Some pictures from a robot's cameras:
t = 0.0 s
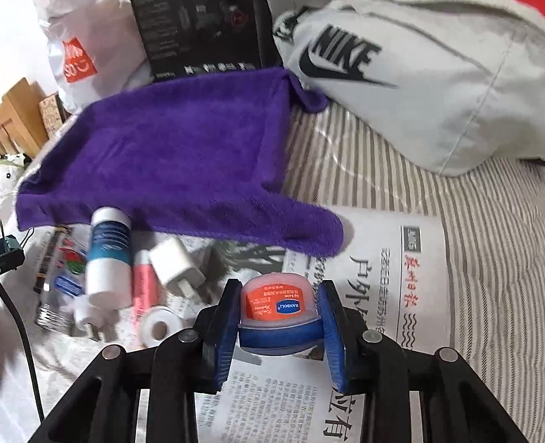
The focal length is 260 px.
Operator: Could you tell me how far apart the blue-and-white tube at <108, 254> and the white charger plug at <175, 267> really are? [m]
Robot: About 0.057 m.
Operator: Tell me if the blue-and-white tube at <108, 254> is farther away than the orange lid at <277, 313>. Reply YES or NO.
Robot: YES.
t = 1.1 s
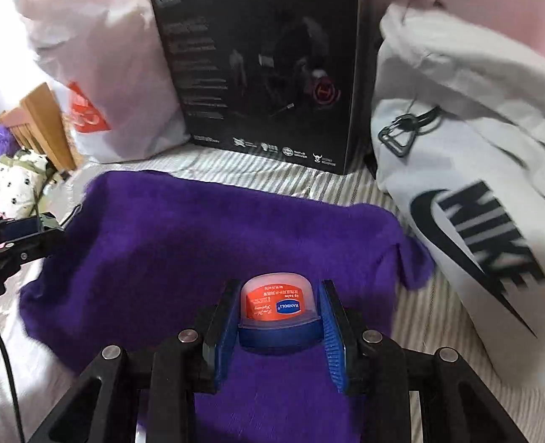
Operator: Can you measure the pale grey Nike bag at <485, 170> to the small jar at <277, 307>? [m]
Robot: About 0.158 m.
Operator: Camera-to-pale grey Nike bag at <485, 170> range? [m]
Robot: About 0.127 m.
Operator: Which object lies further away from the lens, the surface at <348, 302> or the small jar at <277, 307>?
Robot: The surface at <348, 302>.
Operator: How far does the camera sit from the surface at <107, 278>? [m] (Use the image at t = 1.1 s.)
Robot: About 0.221 m.
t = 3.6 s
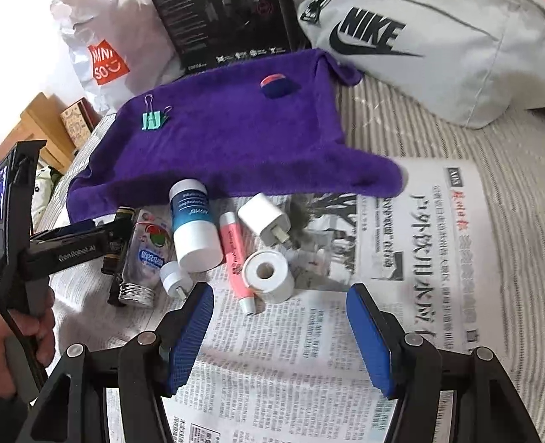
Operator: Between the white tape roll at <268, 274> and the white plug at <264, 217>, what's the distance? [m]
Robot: About 0.042 m.
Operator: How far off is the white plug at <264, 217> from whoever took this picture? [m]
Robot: About 0.188 m.
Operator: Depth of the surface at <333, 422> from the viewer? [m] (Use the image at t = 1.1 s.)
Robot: About 0.132 m.
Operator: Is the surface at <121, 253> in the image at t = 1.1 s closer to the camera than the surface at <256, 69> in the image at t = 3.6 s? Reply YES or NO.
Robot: YES.
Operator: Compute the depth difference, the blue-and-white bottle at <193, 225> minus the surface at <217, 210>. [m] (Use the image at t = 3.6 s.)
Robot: About -0.045 m.
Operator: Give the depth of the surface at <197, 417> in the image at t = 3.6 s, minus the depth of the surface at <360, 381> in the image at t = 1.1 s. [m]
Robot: 0.078 m.
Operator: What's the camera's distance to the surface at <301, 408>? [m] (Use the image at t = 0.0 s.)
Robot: About 0.119 m.
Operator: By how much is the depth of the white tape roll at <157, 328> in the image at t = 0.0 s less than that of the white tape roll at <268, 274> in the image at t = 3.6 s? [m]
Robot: 0.041 m.
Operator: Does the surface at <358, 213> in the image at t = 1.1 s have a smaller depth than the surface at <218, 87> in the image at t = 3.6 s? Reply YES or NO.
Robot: YES.
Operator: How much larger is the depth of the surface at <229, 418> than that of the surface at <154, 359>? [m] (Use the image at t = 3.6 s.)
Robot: About 0.071 m.
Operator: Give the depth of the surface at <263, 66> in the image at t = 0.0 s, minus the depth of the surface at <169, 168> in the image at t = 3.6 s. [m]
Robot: 0.070 m.
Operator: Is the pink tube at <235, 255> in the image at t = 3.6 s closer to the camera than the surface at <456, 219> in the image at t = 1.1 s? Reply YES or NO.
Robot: NO.
